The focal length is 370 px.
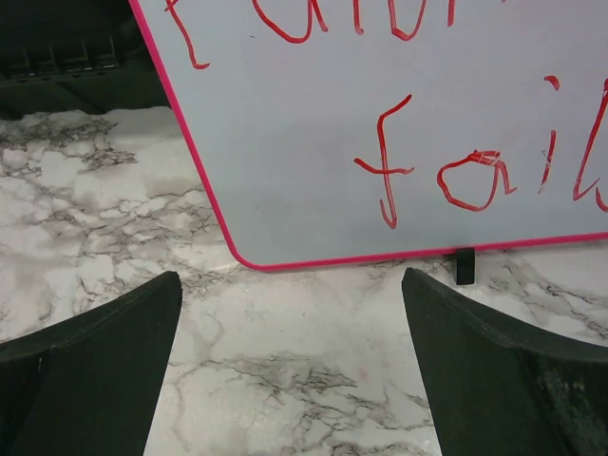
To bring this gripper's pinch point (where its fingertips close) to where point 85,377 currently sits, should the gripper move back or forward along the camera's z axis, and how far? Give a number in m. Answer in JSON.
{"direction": "back", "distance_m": 0.067}

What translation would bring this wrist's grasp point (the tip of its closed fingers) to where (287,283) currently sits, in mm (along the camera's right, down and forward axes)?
(-11, 27, 179)

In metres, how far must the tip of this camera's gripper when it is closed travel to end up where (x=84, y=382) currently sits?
0.081

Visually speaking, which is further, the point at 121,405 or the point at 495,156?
the point at 495,156

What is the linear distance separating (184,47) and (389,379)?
0.915 ft

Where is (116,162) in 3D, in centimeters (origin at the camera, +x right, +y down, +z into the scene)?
(-20.3, -7.2, 39.6)

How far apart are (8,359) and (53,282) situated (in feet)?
1.252

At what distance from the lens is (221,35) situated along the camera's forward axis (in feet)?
0.736

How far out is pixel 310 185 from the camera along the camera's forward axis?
272mm

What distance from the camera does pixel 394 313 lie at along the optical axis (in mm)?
304

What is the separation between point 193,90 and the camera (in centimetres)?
24.5

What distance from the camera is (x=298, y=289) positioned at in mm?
325

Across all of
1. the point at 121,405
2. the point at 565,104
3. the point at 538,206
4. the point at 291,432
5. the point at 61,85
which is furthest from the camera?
the point at 61,85

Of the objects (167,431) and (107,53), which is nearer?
(107,53)

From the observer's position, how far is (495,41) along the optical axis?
0.206m

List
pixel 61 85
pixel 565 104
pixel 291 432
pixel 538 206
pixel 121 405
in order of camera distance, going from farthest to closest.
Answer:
pixel 61 85 > pixel 291 432 > pixel 538 206 > pixel 565 104 > pixel 121 405

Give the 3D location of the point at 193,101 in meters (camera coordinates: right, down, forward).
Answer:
(-0.076, -0.086, 0.249)

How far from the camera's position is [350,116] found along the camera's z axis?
24.0 cm

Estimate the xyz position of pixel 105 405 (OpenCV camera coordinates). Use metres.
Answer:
(-0.049, 0.043, 0.091)

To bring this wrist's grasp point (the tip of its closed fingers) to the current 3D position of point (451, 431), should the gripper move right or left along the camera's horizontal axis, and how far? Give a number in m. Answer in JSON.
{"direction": "right", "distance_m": 0.044}

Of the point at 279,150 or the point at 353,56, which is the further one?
the point at 279,150

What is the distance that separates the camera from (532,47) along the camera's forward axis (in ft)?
0.672

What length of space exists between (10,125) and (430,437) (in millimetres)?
554

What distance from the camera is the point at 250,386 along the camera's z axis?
31.6 cm

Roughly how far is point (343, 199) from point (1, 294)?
1.250ft

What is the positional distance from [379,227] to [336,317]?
0.087 meters
